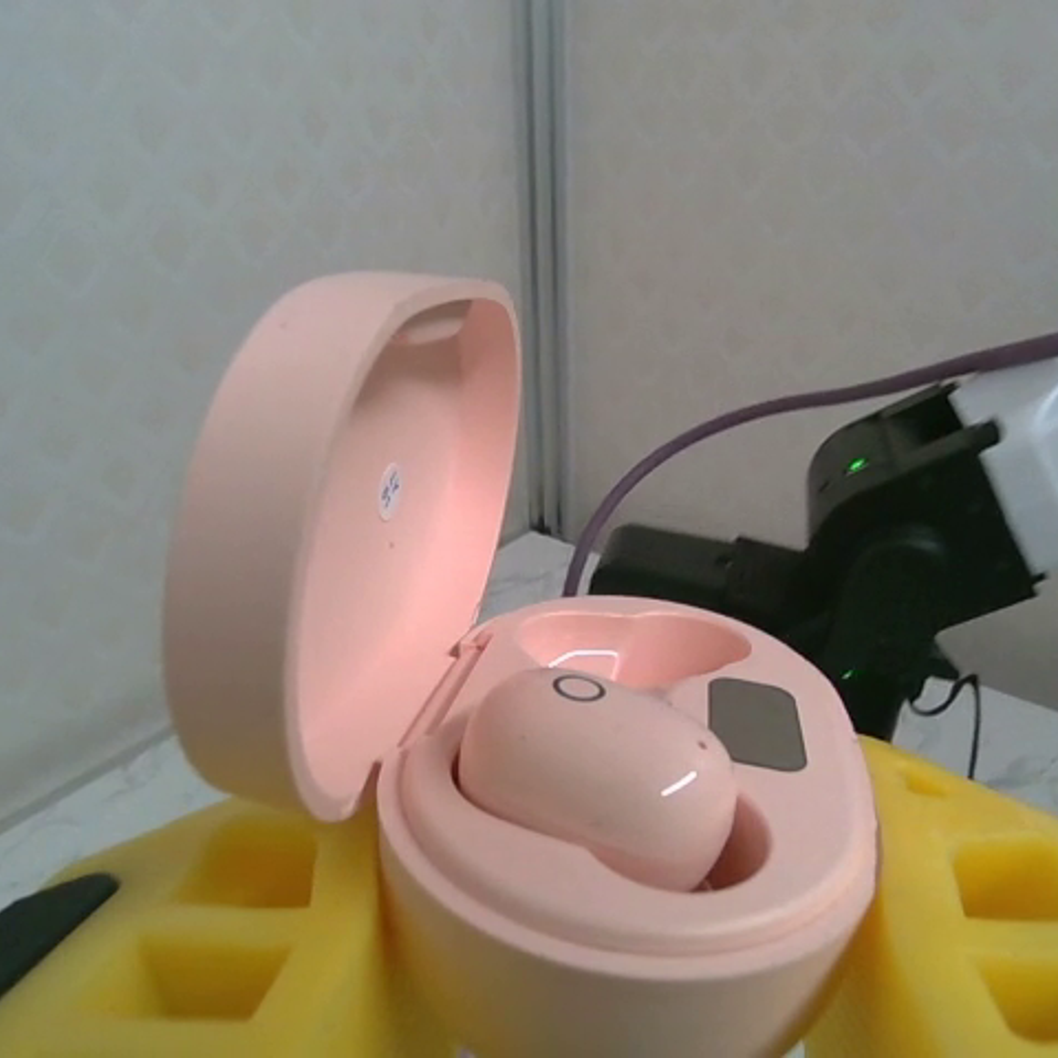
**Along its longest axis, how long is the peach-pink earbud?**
0.020 m.

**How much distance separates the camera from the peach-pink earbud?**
0.059 m.

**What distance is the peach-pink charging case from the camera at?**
0.070 m.

